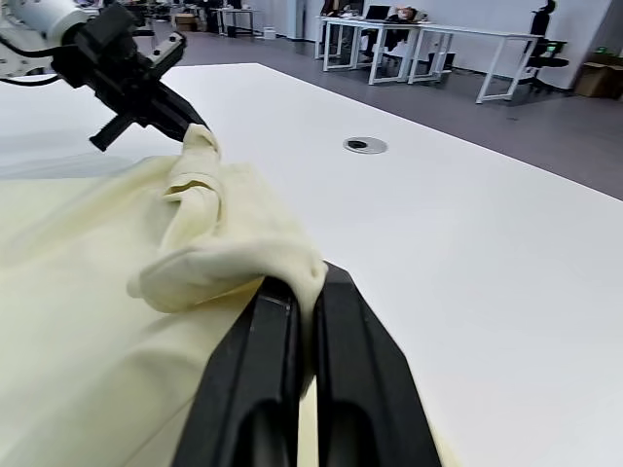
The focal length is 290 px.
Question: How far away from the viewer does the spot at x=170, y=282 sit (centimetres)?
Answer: Approx. 8.9 cm

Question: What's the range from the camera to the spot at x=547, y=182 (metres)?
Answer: Approx. 0.344 m

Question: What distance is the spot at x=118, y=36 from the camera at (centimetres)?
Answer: Approx. 24.1 cm

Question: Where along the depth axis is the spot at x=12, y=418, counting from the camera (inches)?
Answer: Approx. 4.8 in

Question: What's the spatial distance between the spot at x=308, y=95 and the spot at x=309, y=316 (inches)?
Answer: Approx. 25.2 in

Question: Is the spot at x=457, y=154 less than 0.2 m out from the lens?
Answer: No

